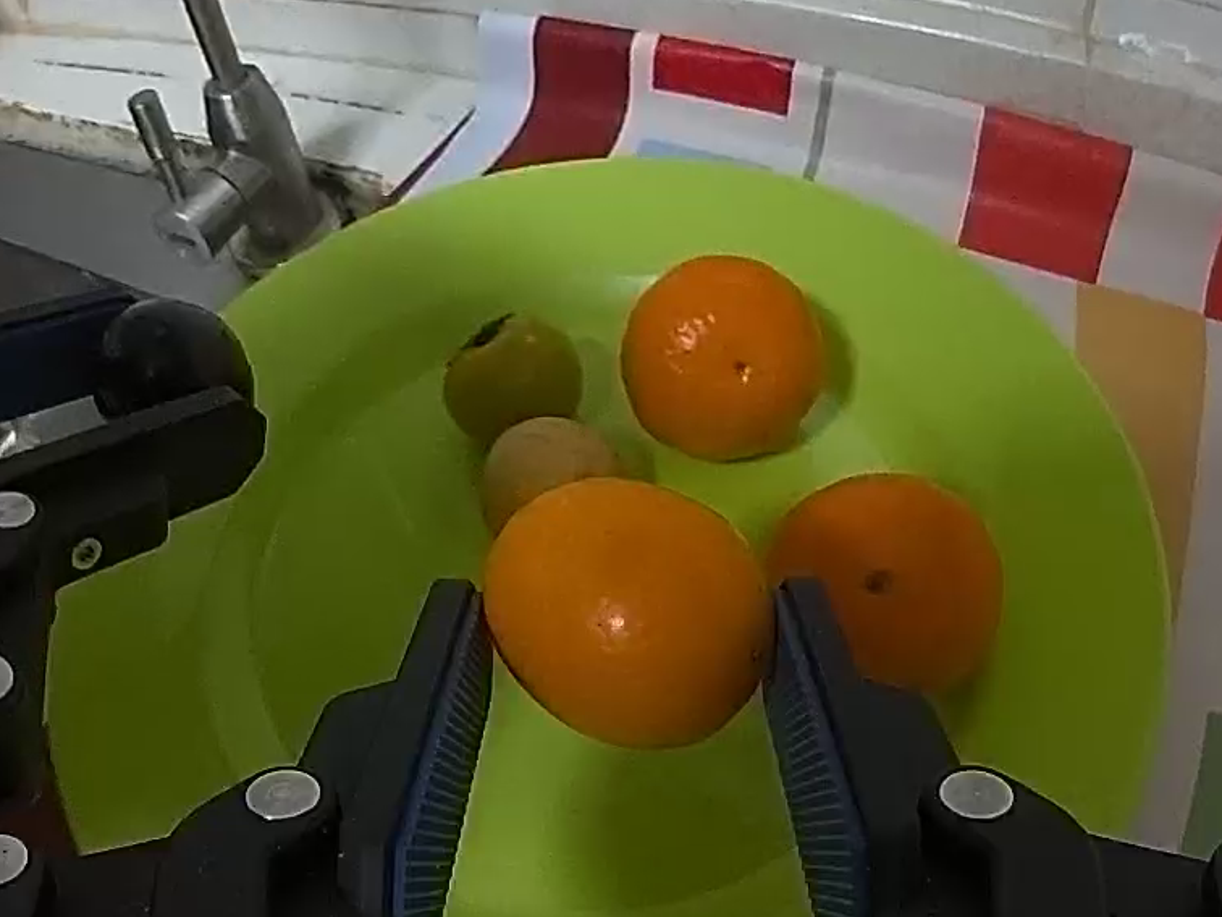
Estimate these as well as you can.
Suppose a person claims the orange at column 624, row 602 is closer to the lens than the yellow fruit at column 534, row 456. Is that person wrong or right?
right
In a depth map where nearer surfaces are rendered brighter, which of the orange at column 624, row 602 or the yellow fruit at column 534, row 456 would appear brighter?
the orange
